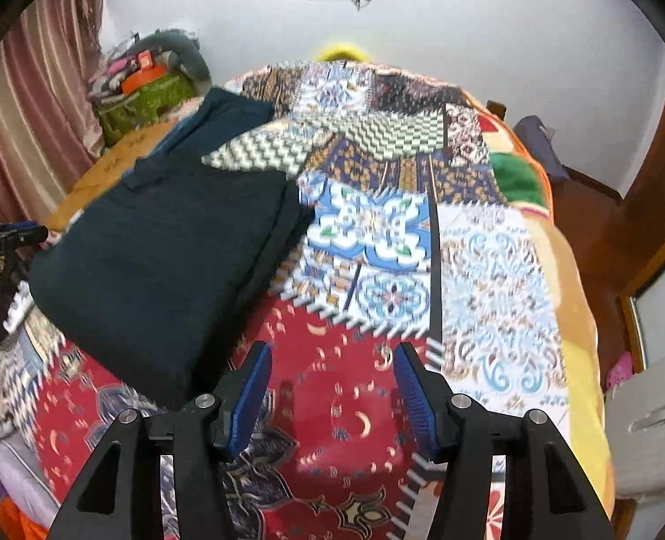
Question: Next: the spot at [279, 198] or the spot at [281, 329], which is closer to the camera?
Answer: spot at [281, 329]

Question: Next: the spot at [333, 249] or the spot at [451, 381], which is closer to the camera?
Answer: spot at [451, 381]

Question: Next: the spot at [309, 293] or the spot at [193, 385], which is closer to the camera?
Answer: spot at [193, 385]

